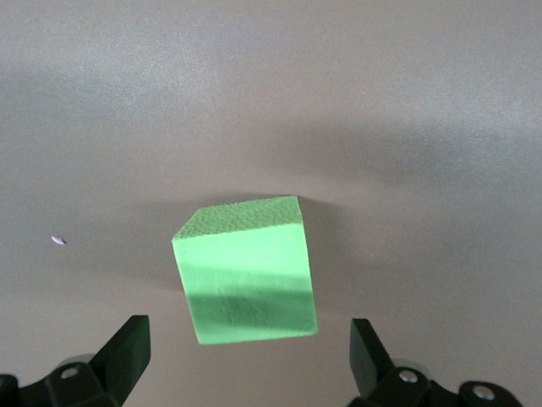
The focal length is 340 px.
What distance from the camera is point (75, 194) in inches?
8.45

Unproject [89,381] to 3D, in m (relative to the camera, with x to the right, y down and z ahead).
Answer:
(-0.053, 0.052, 0.098)

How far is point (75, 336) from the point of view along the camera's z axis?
242 millimetres

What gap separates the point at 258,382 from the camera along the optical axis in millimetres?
248

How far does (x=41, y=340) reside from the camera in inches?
9.60

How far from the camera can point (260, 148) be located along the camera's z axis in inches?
8.03

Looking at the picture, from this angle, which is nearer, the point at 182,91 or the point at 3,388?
the point at 3,388

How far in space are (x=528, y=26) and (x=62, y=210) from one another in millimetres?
292

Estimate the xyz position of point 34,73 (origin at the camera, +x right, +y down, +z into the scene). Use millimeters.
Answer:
(-137, -75, 197)

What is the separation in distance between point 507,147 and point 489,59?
5.2cm

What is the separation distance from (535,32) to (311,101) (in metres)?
0.12

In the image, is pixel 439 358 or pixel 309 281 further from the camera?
pixel 439 358

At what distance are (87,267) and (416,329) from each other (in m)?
0.23

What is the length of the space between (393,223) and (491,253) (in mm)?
68

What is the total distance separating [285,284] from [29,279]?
0.19 metres

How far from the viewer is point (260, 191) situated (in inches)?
8.30

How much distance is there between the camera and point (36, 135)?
0.21 m

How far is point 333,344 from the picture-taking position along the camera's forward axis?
0.24 m

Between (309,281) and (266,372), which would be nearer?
(309,281)

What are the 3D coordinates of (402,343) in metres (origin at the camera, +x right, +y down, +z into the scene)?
(0.092, 0.098, 0.236)

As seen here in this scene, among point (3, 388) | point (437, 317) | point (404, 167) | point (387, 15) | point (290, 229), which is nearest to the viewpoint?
point (3, 388)

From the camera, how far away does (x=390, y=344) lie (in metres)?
0.24

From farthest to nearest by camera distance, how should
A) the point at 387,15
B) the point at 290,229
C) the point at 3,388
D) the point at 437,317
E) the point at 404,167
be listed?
the point at 437,317 → the point at 404,167 → the point at 387,15 → the point at 290,229 → the point at 3,388
